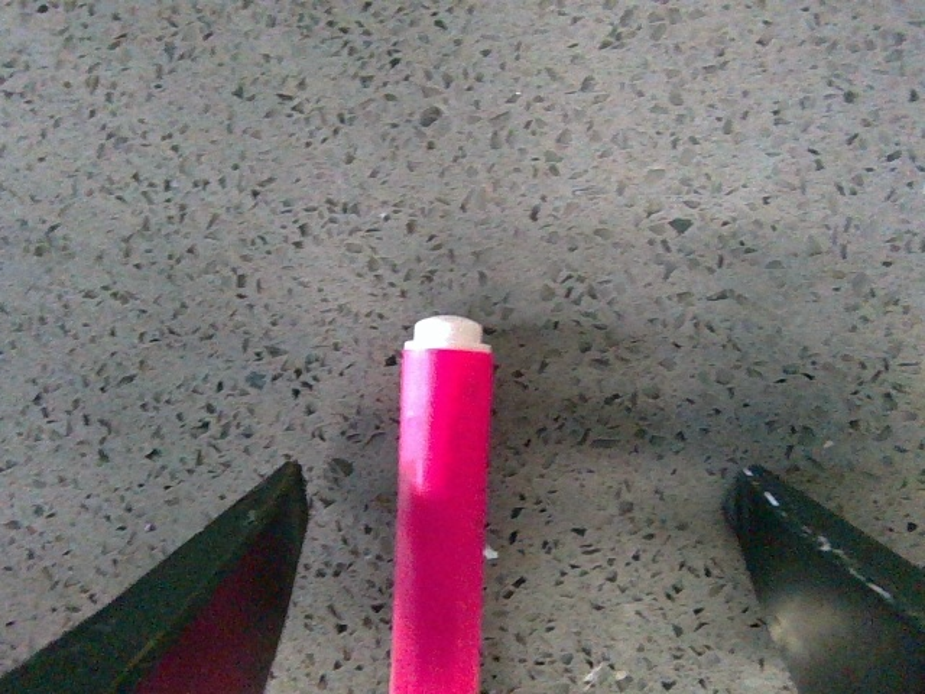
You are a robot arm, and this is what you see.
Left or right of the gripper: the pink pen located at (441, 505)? The answer is left.
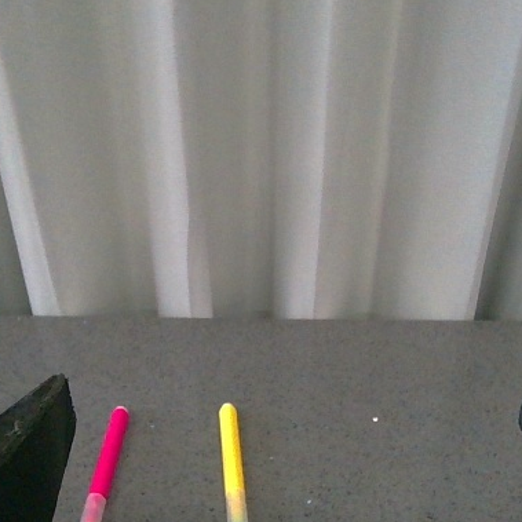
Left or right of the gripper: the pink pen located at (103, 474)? The answer is left.
